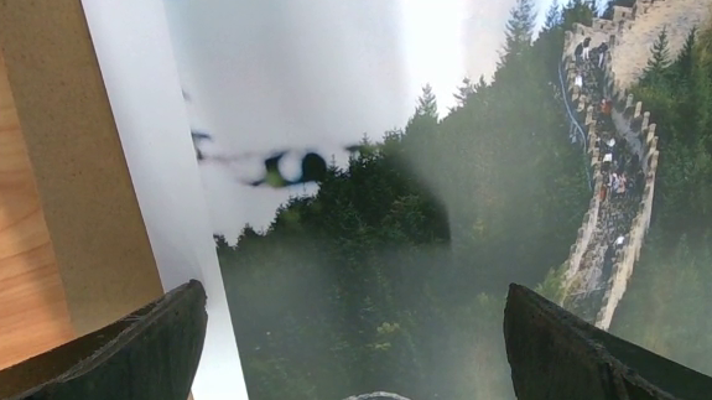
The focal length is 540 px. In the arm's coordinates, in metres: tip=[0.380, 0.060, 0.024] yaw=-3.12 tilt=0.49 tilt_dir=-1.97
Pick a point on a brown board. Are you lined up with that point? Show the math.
Brown board: pixel (40, 115)
Going straight down, the gripper lands at: (343, 272)
Offset right in the picture ≈ -0.072 m
Offset up in the picture ≈ 0.050 m
Picture right, in the arm's axes = (cos(yaw), sin(yaw)) = (cos(-3.12), sin(-3.12)) = (-1.000, -0.022)
Picture up, in the arm's axes = (-sin(yaw), cos(yaw)) = (0.022, -1.000)
Move = offset right × picture right + offset up × picture up = -0.072 × (-1.000, -0.022) + 0.050 × (0.022, -1.000) = (0.073, -0.048) m
Target = tip + move = (0.380, 0.060) + (0.073, -0.048) = (0.453, 0.012) m
Length of the move = √(0.073² + (-0.048)²) = 0.087 m
Lined up (within 0.02 m)? 0.087 ≥ 0.02, so no
